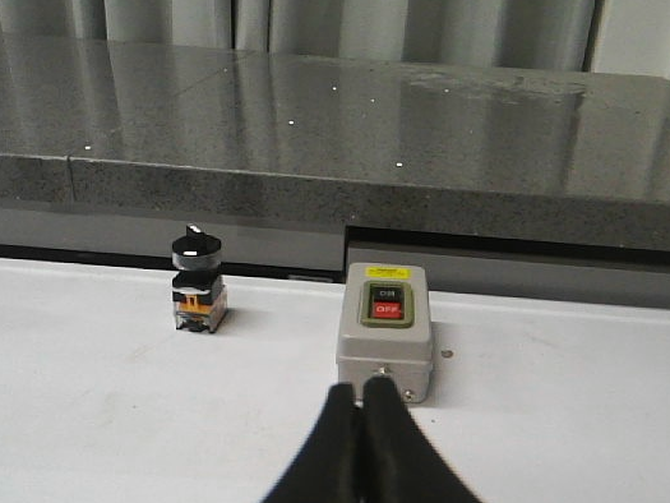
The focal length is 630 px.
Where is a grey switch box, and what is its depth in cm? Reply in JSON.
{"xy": [387, 336], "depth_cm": 37.7}
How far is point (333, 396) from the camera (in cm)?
10.2
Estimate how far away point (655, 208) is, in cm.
47.4
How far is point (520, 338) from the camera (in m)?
0.471
